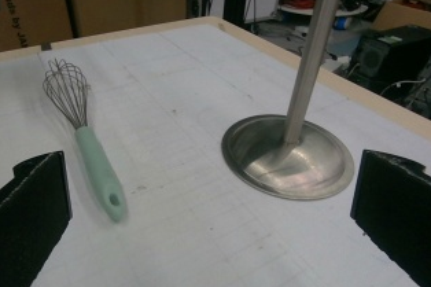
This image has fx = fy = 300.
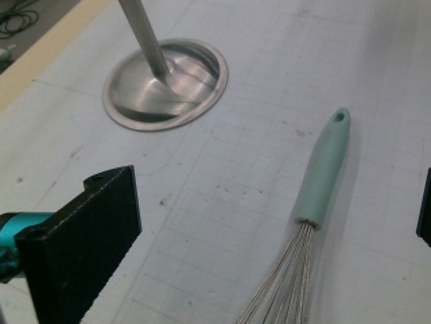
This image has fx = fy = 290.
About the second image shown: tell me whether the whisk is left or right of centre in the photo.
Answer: right
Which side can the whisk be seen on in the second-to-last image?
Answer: left
